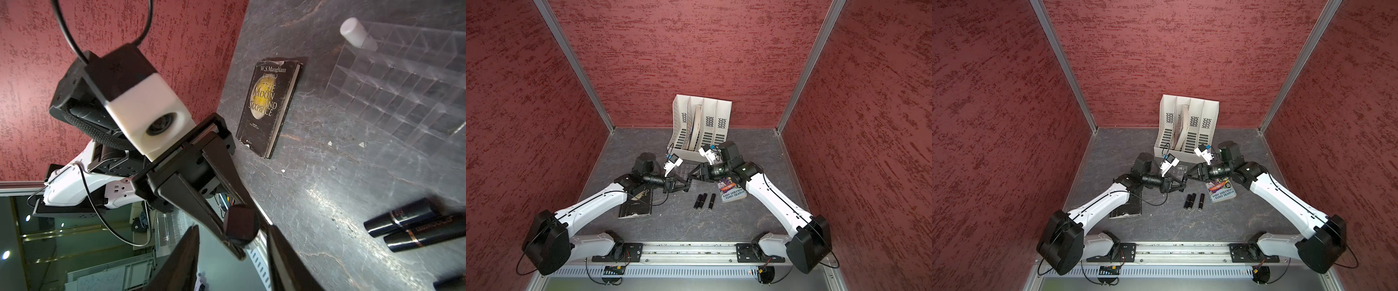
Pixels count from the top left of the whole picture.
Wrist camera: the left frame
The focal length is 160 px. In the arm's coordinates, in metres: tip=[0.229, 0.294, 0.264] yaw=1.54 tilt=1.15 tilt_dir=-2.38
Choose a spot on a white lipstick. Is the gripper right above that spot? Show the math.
White lipstick: at (357, 34)
Spot straight below the gripper: (385, 207)
Error right in the picture ≈ 0.030 m, after correcting for the viewing angle (in raw pixels, the point is left of the landing spot)
Error up in the picture ≈ 0.194 m
Picture right, in the arm's axes = (cos(yaw), sin(yaw)) = (cos(1.54), sin(1.54)) = (0.031, 1.000)
Picture up, in the arm's axes = (-sin(yaw), cos(yaw)) = (-1.000, 0.031)
Move = error right · picture right + error up · picture up = 0.030 · (0.031, 1.000) + 0.194 · (-1.000, 0.031) = (-0.193, 0.036) m
Target = tip + move = (0.229, 0.294) + (-0.193, 0.036) = (0.036, 0.330) m
Distance to move = √((-0.193)² + 0.036²) = 0.196 m
Lined up (within 0.02 m)? 0.196 ≥ 0.02, so no
